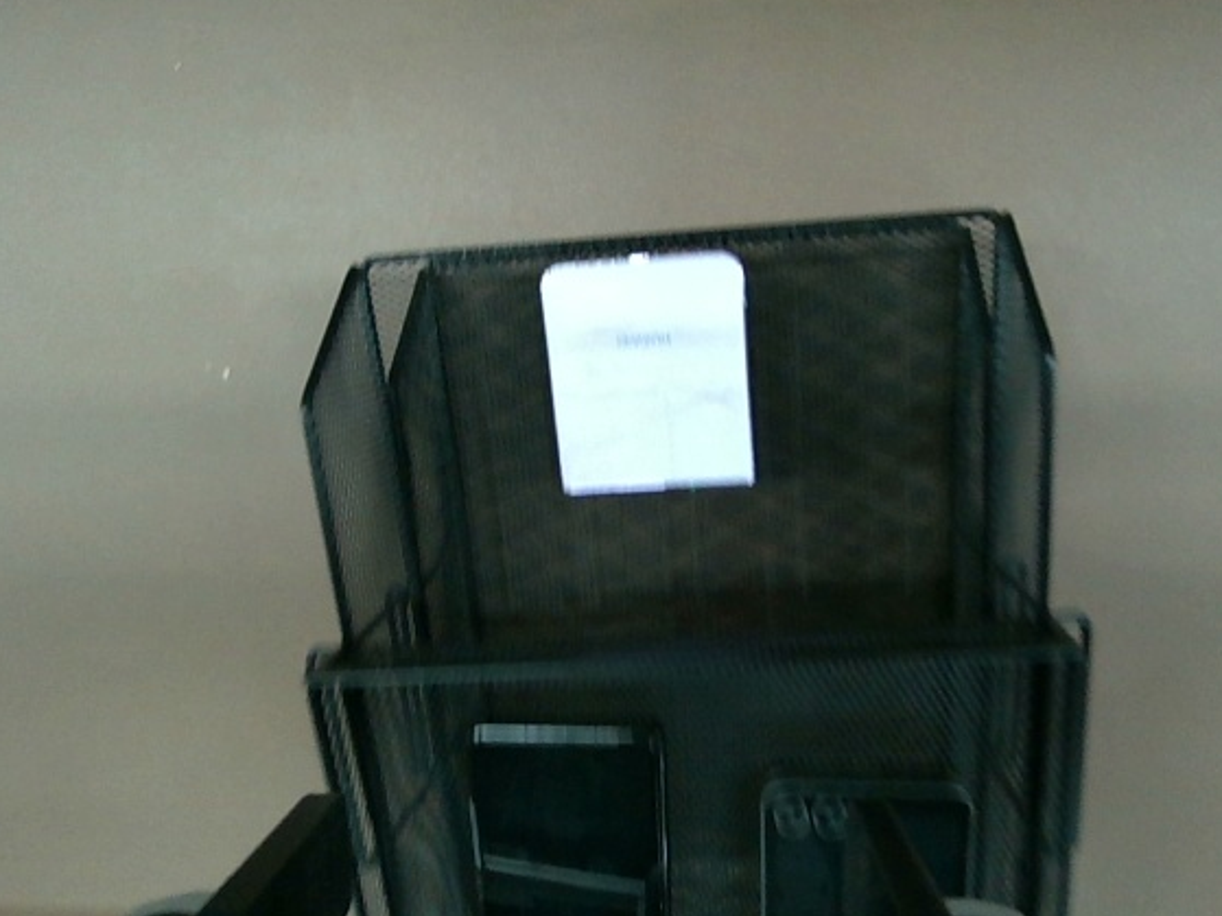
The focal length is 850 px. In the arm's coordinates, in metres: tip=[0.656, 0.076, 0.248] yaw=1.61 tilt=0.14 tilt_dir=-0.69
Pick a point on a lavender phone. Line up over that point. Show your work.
Lavender phone: at (648, 377)
Going straight down, the gripper lands at: (680, 524)
Gap right in the image: about -0.013 m
Gap up in the image: about 0.072 m
Image right, in the arm's axes = (cos(yaw), sin(yaw)) = (cos(1.61), sin(1.61)) = (-0.039, 0.999)
Image up, in the arm's axes = (-sin(yaw), cos(yaw)) = (-0.999, -0.039)
Move = gap right * image right + gap up * image up = -0.013 * (-0.039, 0.999) + 0.072 * (-0.999, -0.039) = (-0.071, -0.016) m
Goal = tip + move = (0.656, 0.076) + (-0.071, -0.016) = (0.585, 0.060) m
Length of the move = sqrt((-0.071)^2 + (-0.016)^2) = 0.073 m
Already lined up (within 0.02 m)? 0.073 >= 0.02, so no
